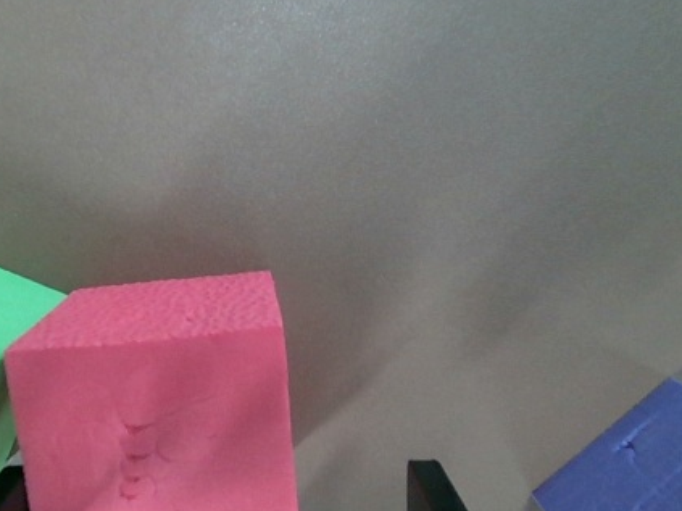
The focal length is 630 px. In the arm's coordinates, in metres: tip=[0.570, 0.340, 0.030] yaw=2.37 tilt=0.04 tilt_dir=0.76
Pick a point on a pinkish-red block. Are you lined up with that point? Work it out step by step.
Pinkish-red block: pixel (152, 400)
Where the gripper would land: (223, 473)
Offset right in the image ≈ -0.014 m
Offset up in the image ≈ 0.031 m
Image right, in the arm's axes = (cos(yaw), sin(yaw)) = (cos(2.37), sin(2.37)) = (-0.717, 0.697)
Image up, in the arm's axes = (-sin(yaw), cos(yaw)) = (-0.697, -0.717)
Move = offset right * image right + offset up * image up = -0.014 * (-0.717, 0.697) + 0.031 * (-0.697, -0.717) = (-0.012, -0.032) m
New position = tip + move = (0.570, 0.340) + (-0.012, -0.032) = (0.558, 0.308) m
Length of the move = sqrt((-0.012)^2 + (-0.032)^2) = 0.034 m
Lined up (within 0.02 m)? 0.034 >= 0.02, so no
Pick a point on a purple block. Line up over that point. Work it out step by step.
Purple block: pixel (671, 492)
Where the gripper would land: (223, 473)
Offset right in the image ≈ 0.122 m
Offset up in the image ≈ -0.009 m
Image right, in the arm's axes = (cos(yaw), sin(yaw)) = (cos(2.37), sin(2.37)) = (-0.717, 0.697)
Image up, in the arm's axes = (-sin(yaw), cos(yaw)) = (-0.697, -0.717)
Move = offset right * image right + offset up * image up = 0.122 * (-0.717, 0.697) + (-0.009) * (-0.697, -0.717) = (-0.081, 0.091) m
New position = tip + move = (0.570, 0.340) + (-0.081, 0.091) = (0.489, 0.431) m
Length of the move = sqrt((-0.081)^2 + 0.091^2) = 0.122 m
Already lined up (within 0.02 m)? 0.122 >= 0.02, so no
